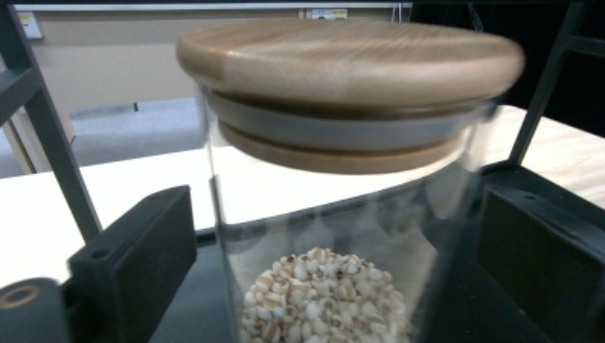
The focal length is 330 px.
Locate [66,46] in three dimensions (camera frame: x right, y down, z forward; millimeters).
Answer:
(-1035, -548, 1464)

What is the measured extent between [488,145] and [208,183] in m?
0.352

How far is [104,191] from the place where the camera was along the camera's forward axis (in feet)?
1.063

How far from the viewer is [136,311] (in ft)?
0.218

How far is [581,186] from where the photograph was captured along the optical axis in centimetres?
34.9

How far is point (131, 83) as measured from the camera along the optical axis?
63.38 inches

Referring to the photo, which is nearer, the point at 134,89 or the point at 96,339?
the point at 96,339

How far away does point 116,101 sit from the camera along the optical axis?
1627mm

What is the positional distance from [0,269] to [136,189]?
0.116 meters

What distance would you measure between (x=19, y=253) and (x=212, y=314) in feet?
0.542

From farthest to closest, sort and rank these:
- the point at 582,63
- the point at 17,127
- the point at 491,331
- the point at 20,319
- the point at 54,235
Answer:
1. the point at 17,127
2. the point at 582,63
3. the point at 54,235
4. the point at 491,331
5. the point at 20,319

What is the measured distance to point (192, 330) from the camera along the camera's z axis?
194mm

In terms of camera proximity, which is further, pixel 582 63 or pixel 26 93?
pixel 582 63

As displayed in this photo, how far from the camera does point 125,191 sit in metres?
0.325

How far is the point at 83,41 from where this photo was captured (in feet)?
4.843

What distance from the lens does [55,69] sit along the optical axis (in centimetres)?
148.9

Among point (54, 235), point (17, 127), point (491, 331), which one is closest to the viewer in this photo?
point (491, 331)

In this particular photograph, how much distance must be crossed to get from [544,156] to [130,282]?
489mm

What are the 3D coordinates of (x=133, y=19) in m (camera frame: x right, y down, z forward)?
(-0.757, -0.683, 1.494)

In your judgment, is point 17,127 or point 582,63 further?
point 17,127

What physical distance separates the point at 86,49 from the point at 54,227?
1.556 metres

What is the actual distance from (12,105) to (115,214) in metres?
0.126

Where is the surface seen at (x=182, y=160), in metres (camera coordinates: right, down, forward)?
(-0.137, -0.012, 0.381)
